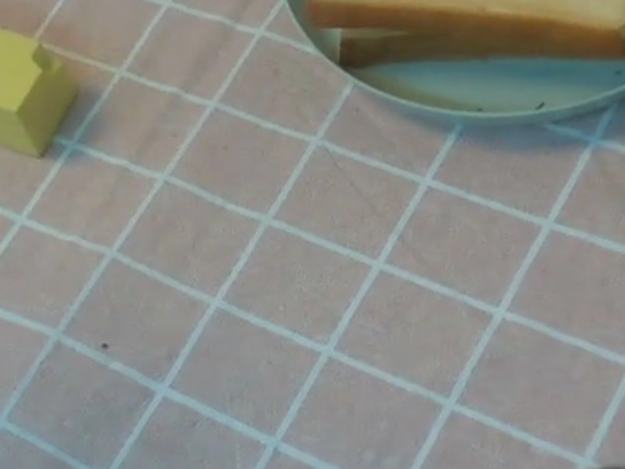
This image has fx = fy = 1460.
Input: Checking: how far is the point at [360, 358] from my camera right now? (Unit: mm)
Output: Approximately 541 mm.
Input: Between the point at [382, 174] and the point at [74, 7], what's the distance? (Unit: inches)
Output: About 6.7 in apart.
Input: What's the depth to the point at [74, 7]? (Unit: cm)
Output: The point at [74, 7] sits about 64.9 cm away.
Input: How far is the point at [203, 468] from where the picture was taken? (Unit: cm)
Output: That's 52.7 cm.
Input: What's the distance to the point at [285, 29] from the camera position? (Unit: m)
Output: Its depth is about 0.624 m.
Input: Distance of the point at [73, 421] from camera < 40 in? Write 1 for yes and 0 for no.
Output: 1
